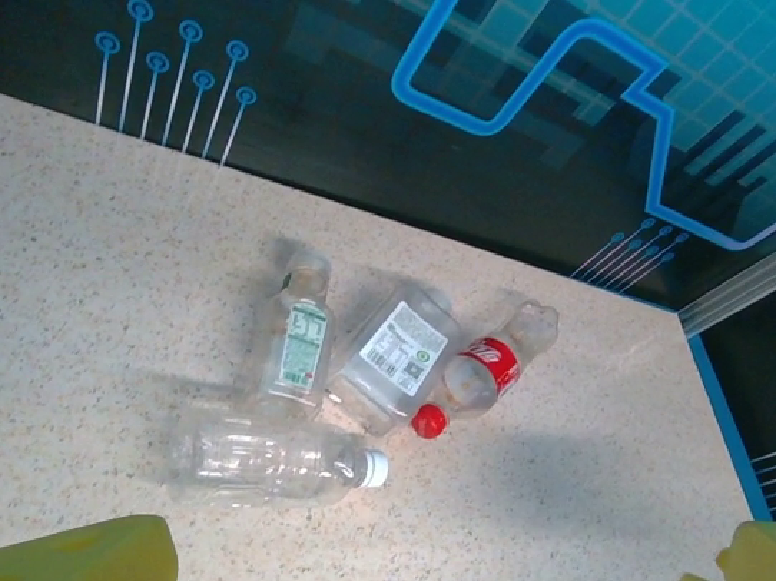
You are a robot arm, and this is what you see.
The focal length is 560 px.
1. Looking through the wrist camera, on which side of the gripper would you find the white cap at 378,464: left or right?
left
2. If a gradient fades the image to black at its bottom edge, which of the white cap at 378,464 or the red-capped bottle at 484,371 would be dimmed more?
the white cap
3. With a gradient filter shading the lower part of the frame, which of the red-capped bottle at 484,371 or the white cap at 378,464 receives heavier shading?
the white cap
